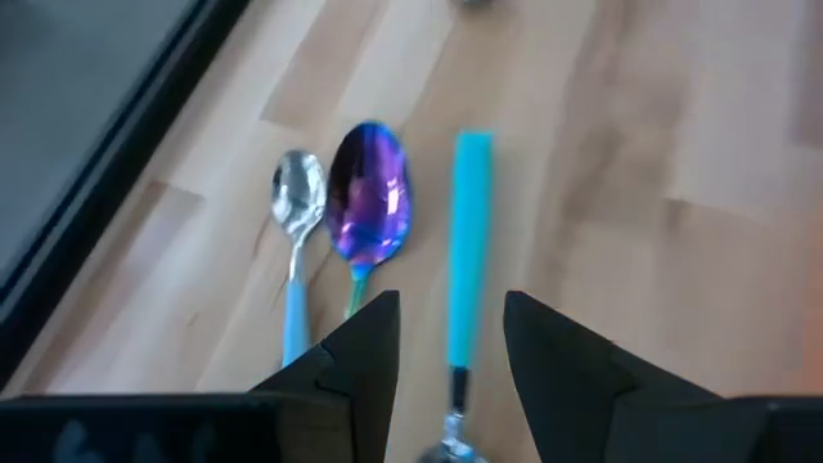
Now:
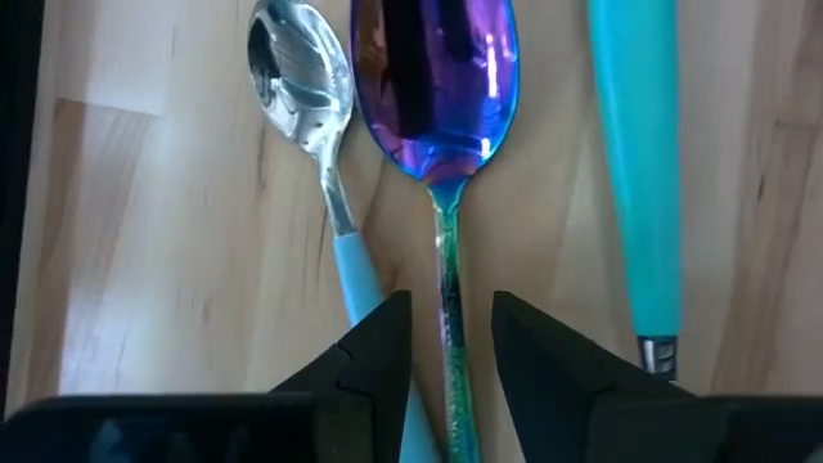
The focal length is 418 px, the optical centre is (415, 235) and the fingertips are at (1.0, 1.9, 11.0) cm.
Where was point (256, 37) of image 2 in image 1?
[280, 168]
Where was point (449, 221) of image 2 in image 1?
[358, 288]
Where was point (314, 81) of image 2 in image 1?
[303, 195]
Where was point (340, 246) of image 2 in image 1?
[291, 292]
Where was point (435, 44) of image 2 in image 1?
[368, 183]
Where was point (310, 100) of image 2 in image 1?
[298, 205]
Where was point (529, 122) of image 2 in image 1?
[415, 242]
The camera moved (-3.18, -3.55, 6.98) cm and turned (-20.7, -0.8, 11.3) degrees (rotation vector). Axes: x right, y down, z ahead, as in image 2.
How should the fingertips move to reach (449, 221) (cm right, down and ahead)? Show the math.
Match in image 1: (358, 288)
Lens distortion: small
Without the rotation = (358, 288) rotated by (20.7, 0.8, -11.3) degrees = (360, 146)
Parallax in x = 360 - 449 = -89 px
Pixels from centre = 360 - 415 = -55 px
Depth = (focal length · move right - pixels from centre · move ahead) / parallax = (418 · (-3.18) - (-55) · 6.98) / (-89) = (-1329.24 - (-383.9)) / (-89) = -945.34 / (-89) = 10.6 cm
Right of the camera = (x - centre x) · depth / focal length = (449 - 415) · 10.6 / 418 = 0.9 cm
Down from the camera = (y - centre y) · depth / focal length = (221 - 235) · 10.6 / 418 = -0.4 cm
From the fingertips = (right, down, depth) - fingertips = (0.9, -0.4, 10.6) - (1.0, 1.9, 11.0) = (-0.1, -2.3, -0.4) cm
Is that point where the fingertips would close? no
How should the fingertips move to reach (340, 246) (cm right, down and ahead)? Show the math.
Match in image 1: (291, 292)
Lens distortion: small
Without the rotation = (291, 292) rotated by (20.7, 0.8, -11.3) degrees = (295, 163)
Parallax in y = 163 - 246 = -83 px
Pixels from centre = 163 - 235 = -72 px
Depth = (focal length · move down - pixels from centre · move ahead) / parallax = (418 · (-3.55) - (-72) · 6.98) / (-83) = (-1483.9 - (-502.56)) / (-83) = -981.34 / (-83) = 11.8 cm
Right of the camera = (x - centre x) · depth / focal length = (340 - 415) · 11.8 / 418 = -2.1 cm
Down from the camera = (y - centre y) · depth / focal length = (246 - 235) · 11.8 / 418 = 0.3 cm
From the fingertips = (right, down, depth) - fingertips = (-2.1, 0.3, 11.8) - (1.0, 1.9, 11.0) = (-3.1, -1.6, 0.8) cm
Is that point where the fingertips would close? maybe
